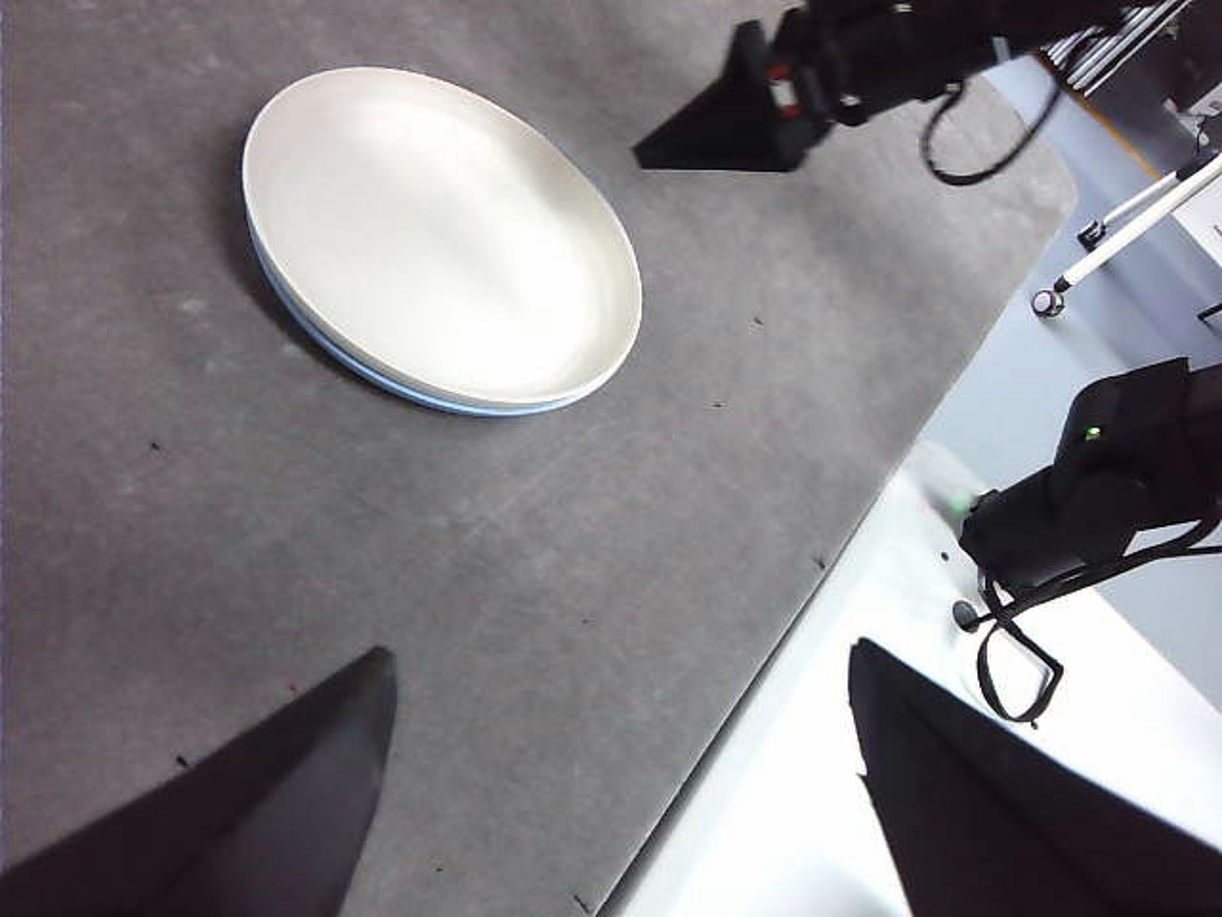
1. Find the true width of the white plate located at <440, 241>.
About 20.5 centimetres, judging by the image.
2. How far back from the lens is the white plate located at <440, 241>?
I'd say 45.4 centimetres.
